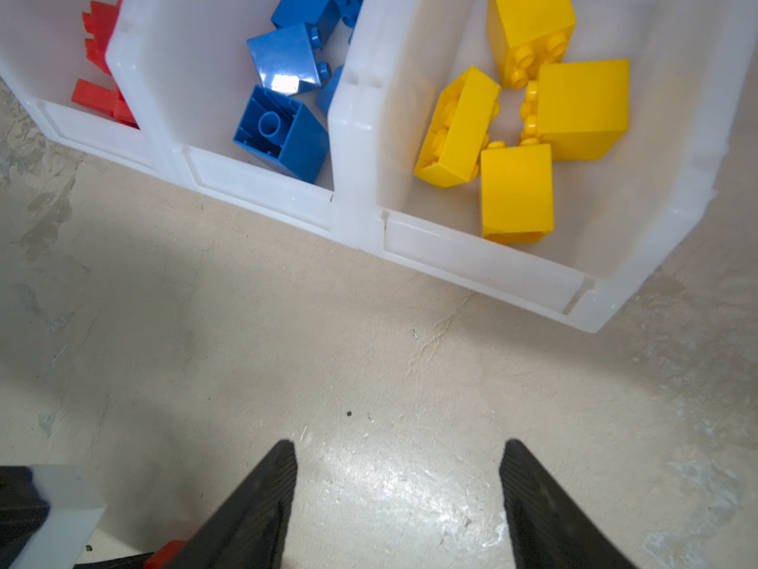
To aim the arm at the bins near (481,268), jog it 4 centimetres right and 2 centimetres up.
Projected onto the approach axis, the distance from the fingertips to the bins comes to 7 centimetres.
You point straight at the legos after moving 9 centimetres right and 9 centimetres up.
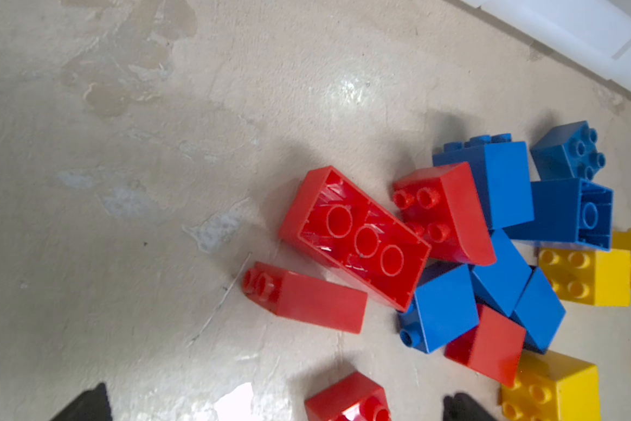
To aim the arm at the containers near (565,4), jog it 15 centimetres right and 9 centimetres up.
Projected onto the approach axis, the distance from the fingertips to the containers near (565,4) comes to 15 centimetres.
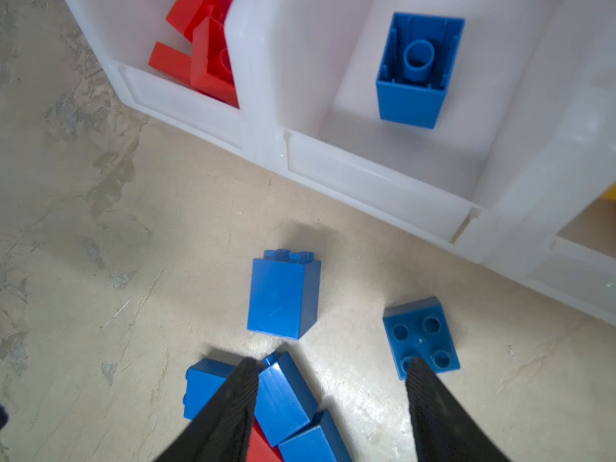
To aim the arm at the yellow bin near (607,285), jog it 11 centimetres right and 2 centimetres up.
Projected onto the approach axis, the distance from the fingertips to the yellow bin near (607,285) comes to 2 centimetres.
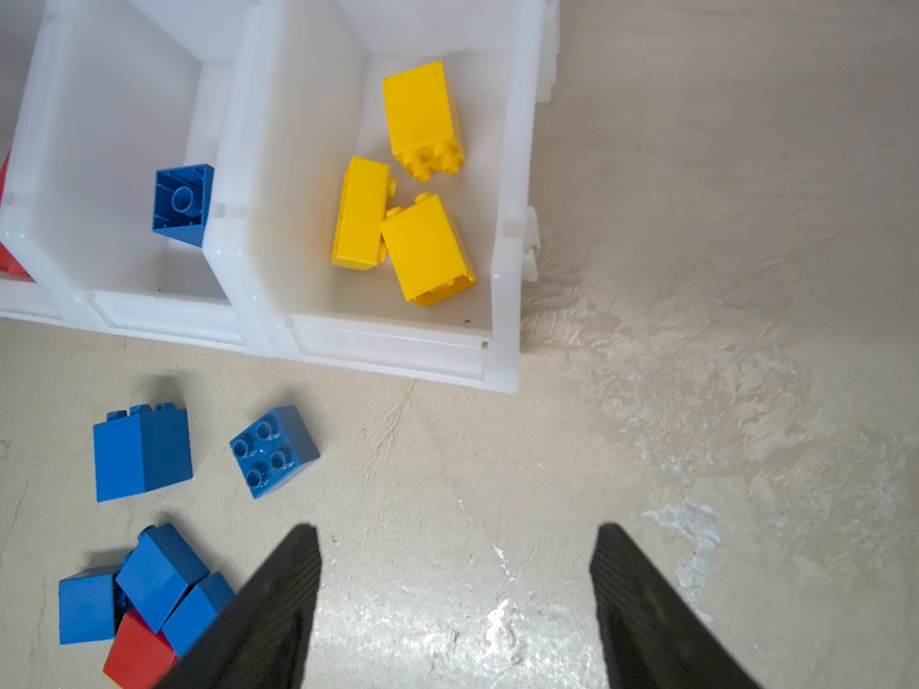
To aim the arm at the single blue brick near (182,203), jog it 15 centimetres left and 2 centimetres up.
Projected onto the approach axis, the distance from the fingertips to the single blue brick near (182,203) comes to 18 centimetres.
